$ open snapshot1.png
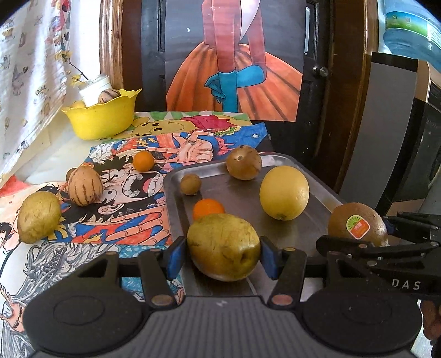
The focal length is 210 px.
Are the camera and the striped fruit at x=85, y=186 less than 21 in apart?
Yes.
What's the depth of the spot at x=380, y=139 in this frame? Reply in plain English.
Approximately 20.3 in.
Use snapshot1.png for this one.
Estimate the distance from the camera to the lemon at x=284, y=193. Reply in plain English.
Somewhere near 7.6 in.
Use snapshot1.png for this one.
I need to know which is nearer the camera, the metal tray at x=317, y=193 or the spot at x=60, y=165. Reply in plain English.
The metal tray at x=317, y=193, I think.
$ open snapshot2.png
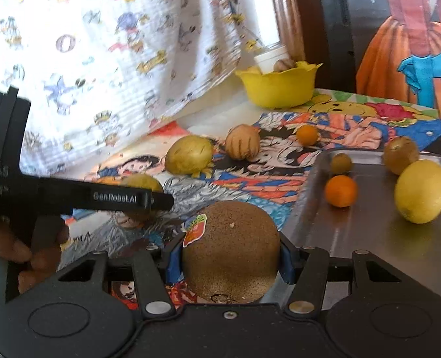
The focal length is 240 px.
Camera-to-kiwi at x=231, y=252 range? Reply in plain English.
Around 4.0 in.
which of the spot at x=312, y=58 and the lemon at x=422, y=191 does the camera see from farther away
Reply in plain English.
The spot at x=312, y=58.
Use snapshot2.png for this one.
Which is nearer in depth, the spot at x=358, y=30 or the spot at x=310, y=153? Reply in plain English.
Looks like the spot at x=310, y=153.
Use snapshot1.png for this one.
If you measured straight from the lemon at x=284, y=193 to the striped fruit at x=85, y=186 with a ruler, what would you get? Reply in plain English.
approx 9.2 in
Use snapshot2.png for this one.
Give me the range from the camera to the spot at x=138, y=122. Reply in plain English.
It's 17.1 in away.
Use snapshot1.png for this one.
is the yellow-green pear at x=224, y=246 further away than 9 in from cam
No.
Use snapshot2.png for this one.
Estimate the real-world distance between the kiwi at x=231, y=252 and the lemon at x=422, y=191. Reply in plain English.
Close to 6.7 in.
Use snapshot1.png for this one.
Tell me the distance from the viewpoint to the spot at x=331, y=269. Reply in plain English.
Estimated at 2.9 in.
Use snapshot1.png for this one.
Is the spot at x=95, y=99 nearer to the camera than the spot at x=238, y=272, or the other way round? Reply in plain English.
The spot at x=238, y=272, by the look of it.
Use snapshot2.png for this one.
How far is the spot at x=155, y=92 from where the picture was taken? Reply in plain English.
Around 17.2 in.
